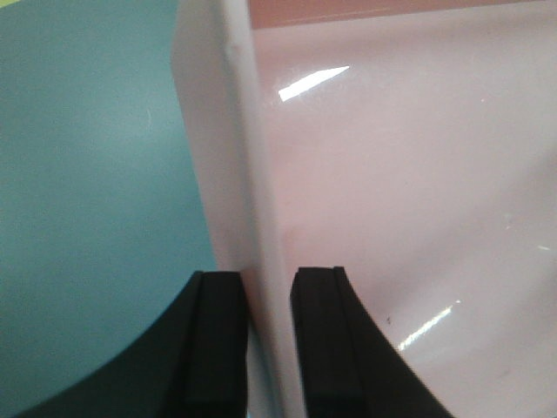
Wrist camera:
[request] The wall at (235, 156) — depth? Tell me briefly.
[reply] 11.1 cm.
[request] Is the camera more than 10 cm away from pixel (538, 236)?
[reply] Yes.
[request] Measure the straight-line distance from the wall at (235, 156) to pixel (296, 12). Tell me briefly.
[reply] Around 9.4 cm, point to point.
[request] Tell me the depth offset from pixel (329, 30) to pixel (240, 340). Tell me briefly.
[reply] About -9.8 cm.
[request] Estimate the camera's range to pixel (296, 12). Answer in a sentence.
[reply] The depth is 17.7 cm.
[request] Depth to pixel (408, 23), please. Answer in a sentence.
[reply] It's roughly 20.2 cm from the lens.
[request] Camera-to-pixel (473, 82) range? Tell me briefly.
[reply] Roughly 21.5 cm.
